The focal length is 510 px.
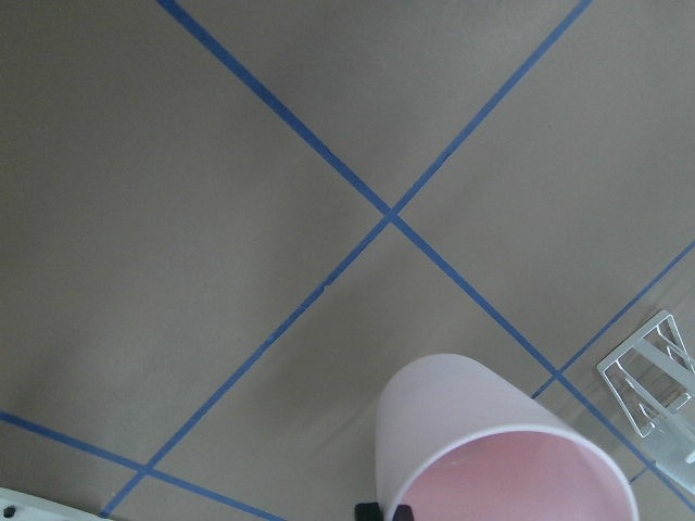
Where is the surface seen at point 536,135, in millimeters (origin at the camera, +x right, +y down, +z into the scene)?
(203, -138, 542)

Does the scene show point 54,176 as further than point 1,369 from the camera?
No

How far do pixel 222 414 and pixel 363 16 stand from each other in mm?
430

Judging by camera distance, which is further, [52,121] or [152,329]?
[152,329]

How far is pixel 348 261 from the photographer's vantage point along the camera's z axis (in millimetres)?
534

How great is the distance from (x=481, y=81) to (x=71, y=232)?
403 mm

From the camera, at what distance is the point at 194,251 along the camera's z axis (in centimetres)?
47.4

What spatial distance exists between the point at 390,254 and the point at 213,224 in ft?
0.62

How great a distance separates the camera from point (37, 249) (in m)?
0.43

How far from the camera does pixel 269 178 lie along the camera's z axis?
0.47m

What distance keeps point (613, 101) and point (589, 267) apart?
211 millimetres

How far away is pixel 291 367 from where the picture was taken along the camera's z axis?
1.866 feet

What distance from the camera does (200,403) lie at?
0.55m

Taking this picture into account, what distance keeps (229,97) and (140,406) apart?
328 millimetres

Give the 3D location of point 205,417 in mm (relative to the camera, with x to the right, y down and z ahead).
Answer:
(-157, 170, 559)

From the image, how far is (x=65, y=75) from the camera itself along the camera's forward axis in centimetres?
38.2

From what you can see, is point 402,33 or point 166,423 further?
point 166,423

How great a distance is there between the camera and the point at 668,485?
99.9 cm

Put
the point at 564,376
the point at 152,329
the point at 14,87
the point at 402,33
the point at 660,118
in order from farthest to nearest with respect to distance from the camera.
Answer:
the point at 564,376 > the point at 660,118 > the point at 152,329 > the point at 402,33 > the point at 14,87

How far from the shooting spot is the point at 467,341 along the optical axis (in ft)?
2.10

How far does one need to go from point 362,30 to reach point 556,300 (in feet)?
1.40

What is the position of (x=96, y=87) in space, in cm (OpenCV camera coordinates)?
(-19.6, -13.7, 39.2)

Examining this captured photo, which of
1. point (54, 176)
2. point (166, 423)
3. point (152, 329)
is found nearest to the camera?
point (54, 176)
